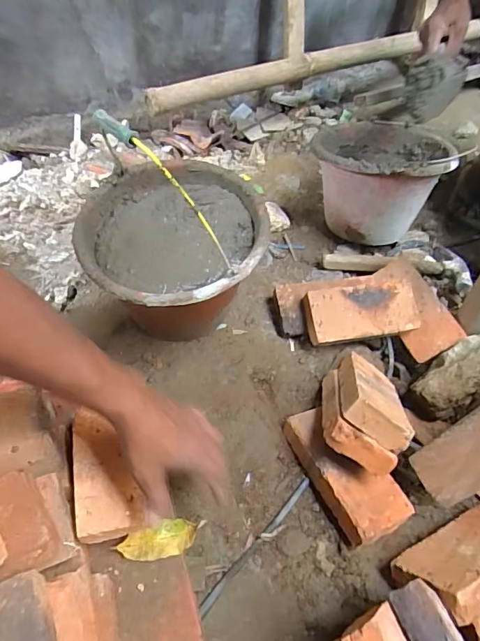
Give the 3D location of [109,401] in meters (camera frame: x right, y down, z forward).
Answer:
(-0.121, 0.075, 0.402)

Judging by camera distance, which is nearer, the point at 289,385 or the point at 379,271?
the point at 289,385

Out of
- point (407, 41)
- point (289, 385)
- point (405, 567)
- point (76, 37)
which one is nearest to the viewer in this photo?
point (405, 567)

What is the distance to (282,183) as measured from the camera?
46.02 inches

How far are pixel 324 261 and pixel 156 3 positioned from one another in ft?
2.796

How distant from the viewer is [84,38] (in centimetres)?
116.0

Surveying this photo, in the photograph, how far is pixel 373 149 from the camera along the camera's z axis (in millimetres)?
1022

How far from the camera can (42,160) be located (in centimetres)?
119.7

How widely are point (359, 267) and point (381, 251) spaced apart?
4.10 inches

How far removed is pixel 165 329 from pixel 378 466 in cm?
40.8

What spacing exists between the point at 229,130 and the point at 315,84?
1.461ft

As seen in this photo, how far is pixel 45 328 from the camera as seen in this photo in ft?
1.196

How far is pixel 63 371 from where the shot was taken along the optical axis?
375 mm

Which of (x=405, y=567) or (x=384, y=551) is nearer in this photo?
(x=405, y=567)

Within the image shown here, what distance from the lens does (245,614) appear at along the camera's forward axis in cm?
54.6

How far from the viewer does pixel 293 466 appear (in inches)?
26.22

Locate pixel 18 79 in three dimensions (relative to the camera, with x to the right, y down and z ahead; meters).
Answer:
(-0.584, -0.634, 1.142)

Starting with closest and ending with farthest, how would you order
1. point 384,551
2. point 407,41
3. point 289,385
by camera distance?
point 384,551 < point 289,385 < point 407,41

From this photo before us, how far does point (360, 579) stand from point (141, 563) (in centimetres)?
28.6

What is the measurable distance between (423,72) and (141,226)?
1.908ft

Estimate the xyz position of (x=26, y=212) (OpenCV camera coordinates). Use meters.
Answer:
(-0.510, -0.257, 1.033)

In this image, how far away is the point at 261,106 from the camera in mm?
1480

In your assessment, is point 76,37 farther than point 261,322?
Yes
